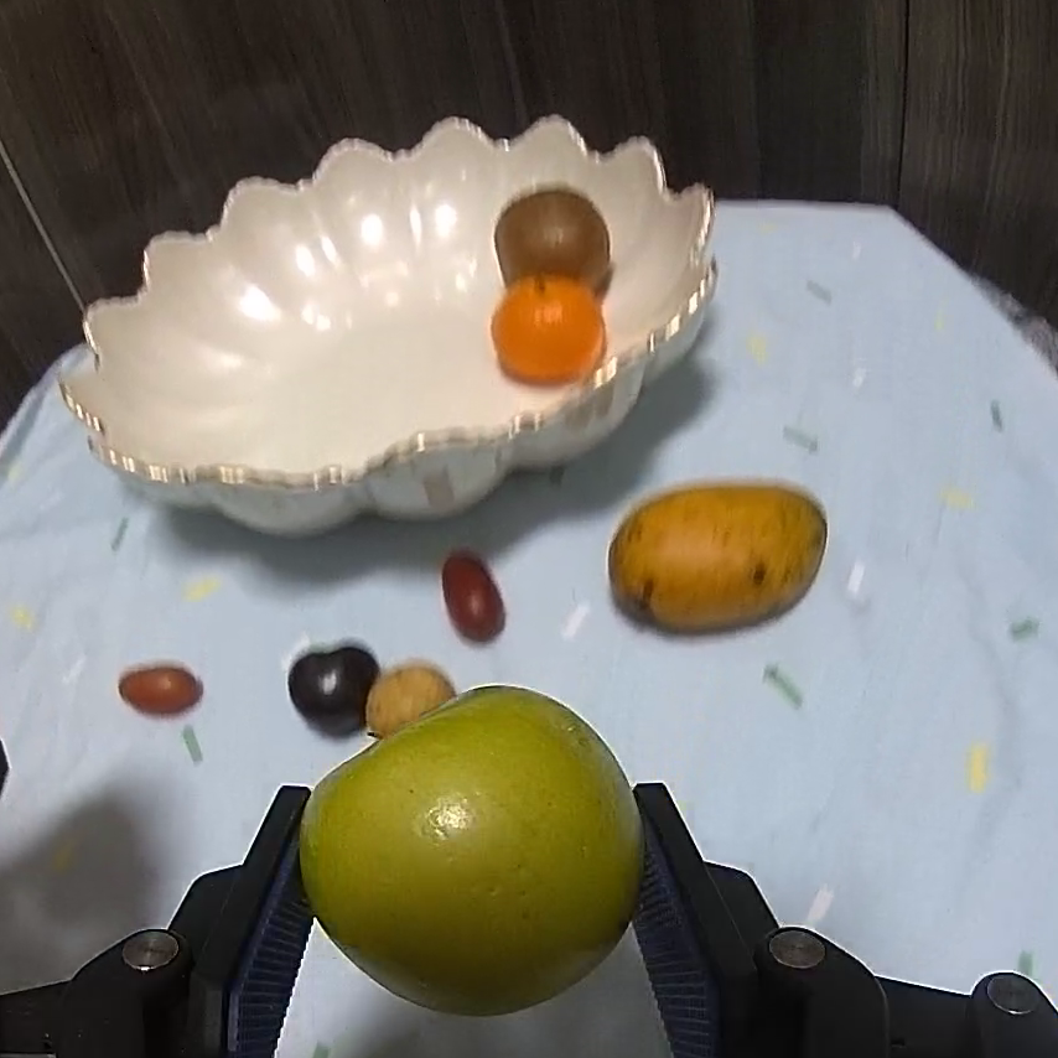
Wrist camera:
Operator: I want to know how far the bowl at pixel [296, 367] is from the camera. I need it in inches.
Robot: 14.2 in.
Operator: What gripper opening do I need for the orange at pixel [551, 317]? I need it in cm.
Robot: 4.6 cm.
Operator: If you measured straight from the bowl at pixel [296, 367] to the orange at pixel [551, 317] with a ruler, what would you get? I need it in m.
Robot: 0.139 m.
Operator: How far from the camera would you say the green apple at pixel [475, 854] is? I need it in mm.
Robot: 84 mm.
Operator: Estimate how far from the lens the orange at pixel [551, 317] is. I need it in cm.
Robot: 28.8 cm.
